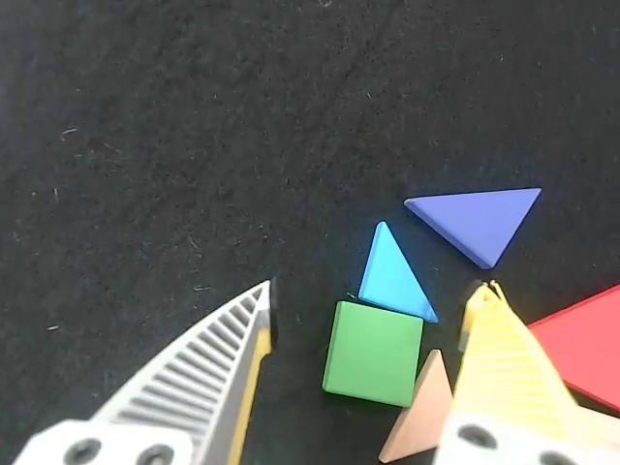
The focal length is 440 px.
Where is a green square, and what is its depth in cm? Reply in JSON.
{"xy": [373, 351], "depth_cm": 17.3}
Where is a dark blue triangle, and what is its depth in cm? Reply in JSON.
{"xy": [477, 222], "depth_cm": 19.5}
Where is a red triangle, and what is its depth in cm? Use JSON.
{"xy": [581, 340], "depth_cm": 19.5}
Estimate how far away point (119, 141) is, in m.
0.181
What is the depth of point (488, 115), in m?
0.216
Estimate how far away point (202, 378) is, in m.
0.092
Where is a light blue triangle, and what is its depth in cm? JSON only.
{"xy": [391, 275], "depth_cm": 18.2}
